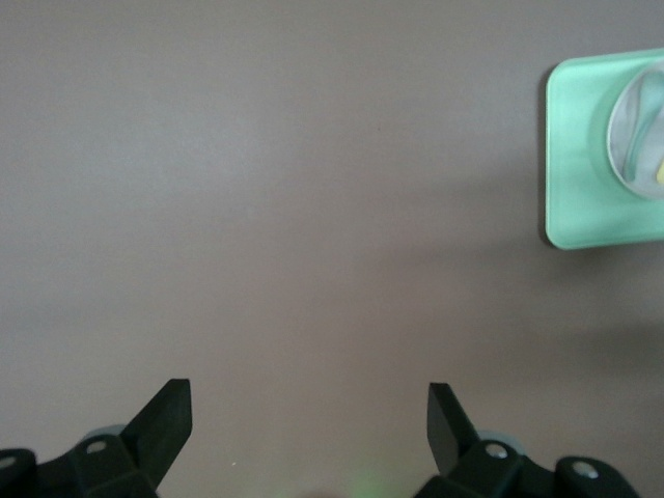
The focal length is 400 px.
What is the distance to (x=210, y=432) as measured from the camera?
663 millimetres

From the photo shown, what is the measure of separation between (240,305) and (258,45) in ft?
1.228

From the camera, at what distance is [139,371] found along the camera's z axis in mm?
639

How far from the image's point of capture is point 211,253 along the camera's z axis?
60.2 centimetres

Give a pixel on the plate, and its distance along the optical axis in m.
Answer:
(633, 125), 0.562 m

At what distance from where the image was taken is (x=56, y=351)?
0.629m

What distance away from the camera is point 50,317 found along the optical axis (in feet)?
2.027

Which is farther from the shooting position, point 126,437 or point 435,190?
point 435,190

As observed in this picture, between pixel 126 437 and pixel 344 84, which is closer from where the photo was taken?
pixel 126 437

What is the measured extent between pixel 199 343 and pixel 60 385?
0.239 meters

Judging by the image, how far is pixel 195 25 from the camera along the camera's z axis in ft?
1.766

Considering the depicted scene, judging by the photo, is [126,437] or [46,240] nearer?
[126,437]

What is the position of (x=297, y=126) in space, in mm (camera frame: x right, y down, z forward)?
(-54, -180, 568)

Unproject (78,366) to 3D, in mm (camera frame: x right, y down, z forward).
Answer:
(-409, 181, 635)

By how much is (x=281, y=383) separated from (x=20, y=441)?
1.462 feet

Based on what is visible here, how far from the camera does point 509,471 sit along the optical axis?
9.7cm

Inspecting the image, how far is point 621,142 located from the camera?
57.0cm

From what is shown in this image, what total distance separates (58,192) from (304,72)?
39.5 cm
